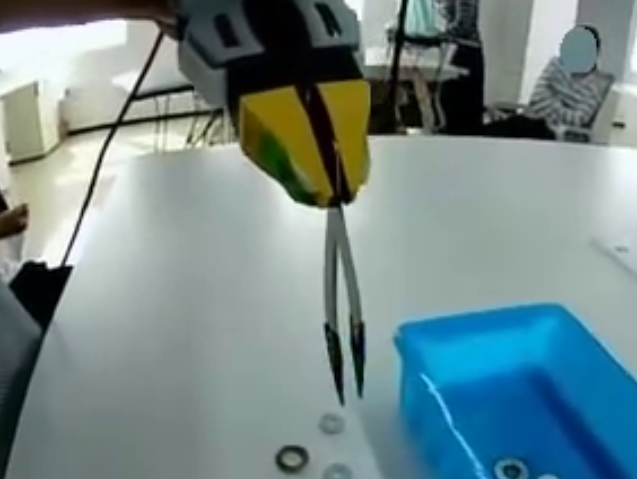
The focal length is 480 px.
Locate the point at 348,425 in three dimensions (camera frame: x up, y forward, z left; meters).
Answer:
(-0.110, 0.268, -0.016)

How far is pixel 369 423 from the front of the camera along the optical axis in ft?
0.880

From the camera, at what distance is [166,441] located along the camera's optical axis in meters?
0.258

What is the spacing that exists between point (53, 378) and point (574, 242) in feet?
1.760

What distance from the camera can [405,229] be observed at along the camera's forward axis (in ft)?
1.690

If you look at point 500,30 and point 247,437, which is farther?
point 500,30

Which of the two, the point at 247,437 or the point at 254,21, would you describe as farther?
the point at 247,437

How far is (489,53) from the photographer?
4139 mm

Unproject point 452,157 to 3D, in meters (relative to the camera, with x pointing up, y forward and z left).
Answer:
(0.144, 0.781, -0.223)

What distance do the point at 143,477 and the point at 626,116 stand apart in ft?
12.537

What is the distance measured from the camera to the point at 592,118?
205.0 cm

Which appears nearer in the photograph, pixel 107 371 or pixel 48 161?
pixel 107 371

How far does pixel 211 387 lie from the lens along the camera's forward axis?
0.299m

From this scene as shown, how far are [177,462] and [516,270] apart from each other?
13.78 inches

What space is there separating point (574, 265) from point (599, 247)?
0.074m

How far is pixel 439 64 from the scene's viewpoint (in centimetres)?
221.8

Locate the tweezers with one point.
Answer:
(333, 254)

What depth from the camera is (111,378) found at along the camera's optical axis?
1.007 ft
